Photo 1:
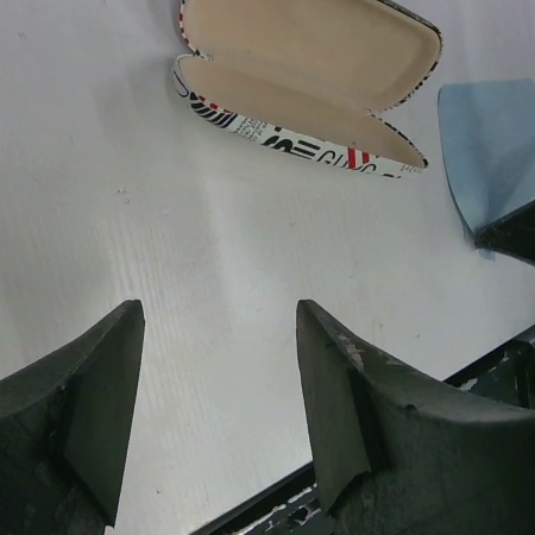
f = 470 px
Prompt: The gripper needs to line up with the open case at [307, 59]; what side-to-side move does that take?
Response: Right by 5.2 cm

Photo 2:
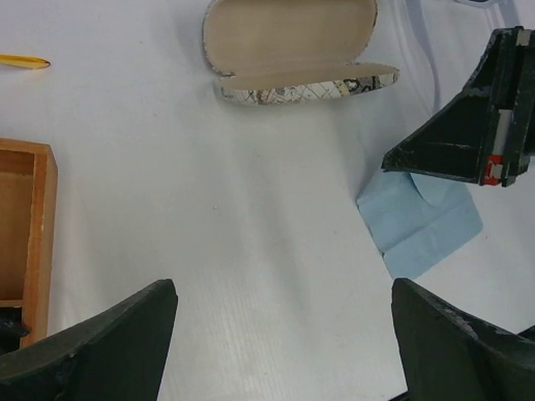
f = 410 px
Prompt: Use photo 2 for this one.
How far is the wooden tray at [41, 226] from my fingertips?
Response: About 14.8 cm

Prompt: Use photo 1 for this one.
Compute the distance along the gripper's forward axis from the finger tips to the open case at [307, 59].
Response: About 17.5 cm

